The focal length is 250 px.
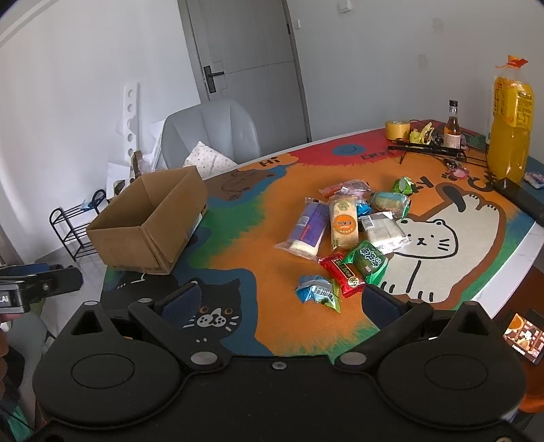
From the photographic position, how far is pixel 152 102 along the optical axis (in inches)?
64.11

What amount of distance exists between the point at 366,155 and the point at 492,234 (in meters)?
0.382

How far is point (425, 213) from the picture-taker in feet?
1.256

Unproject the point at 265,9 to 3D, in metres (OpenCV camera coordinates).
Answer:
(-0.115, -1.755, 1.522)

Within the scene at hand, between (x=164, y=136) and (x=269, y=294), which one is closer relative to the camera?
(x=269, y=294)

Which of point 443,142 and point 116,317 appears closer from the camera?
point 116,317

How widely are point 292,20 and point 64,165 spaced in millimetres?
2263

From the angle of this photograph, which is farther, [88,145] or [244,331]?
[88,145]

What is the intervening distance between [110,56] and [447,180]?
221.5cm

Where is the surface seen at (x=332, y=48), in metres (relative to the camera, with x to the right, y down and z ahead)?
(0.340, -1.148, 1.348)

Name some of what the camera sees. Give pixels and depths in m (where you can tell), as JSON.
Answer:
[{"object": "large yellow drink bottle", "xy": [510, 126]}, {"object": "colourful cat-print table mat", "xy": [258, 245], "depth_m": 0.398}, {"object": "small glass bottle", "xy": [452, 128]}, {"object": "black remote", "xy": [520, 199]}, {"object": "purple packet", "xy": [306, 230], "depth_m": 0.362}, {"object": "white packet", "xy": [384, 233], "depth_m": 0.327}]

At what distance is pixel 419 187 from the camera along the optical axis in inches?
17.71

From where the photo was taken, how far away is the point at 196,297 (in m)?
0.121

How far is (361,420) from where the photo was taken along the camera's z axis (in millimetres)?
36

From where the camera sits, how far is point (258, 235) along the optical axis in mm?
419

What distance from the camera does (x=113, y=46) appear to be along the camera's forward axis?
126.9 centimetres

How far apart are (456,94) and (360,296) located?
3.125 ft

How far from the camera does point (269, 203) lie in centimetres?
49.9
